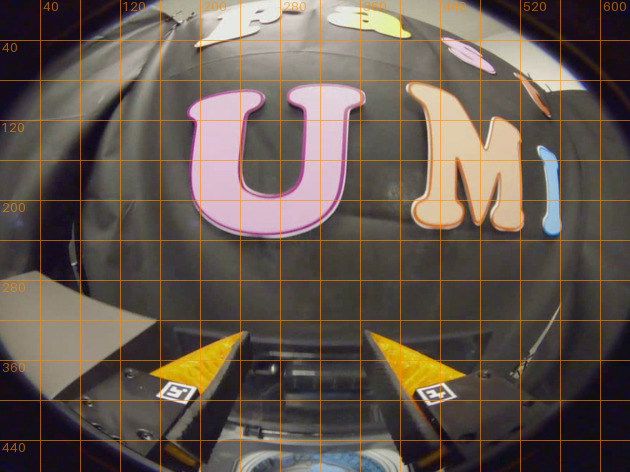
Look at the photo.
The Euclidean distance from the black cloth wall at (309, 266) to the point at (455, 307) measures 296 millimetres.
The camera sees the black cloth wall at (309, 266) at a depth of 349 millimetres.
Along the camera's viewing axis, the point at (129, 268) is 375 millimetres out.
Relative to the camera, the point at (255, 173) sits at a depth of 331 millimetres.
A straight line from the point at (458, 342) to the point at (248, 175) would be 371 millimetres long.
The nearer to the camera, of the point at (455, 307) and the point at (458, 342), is the point at (458, 342).
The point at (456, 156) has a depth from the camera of 303 millimetres.
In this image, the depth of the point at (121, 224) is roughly 354 millimetres.
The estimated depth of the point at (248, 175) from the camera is 332 millimetres.
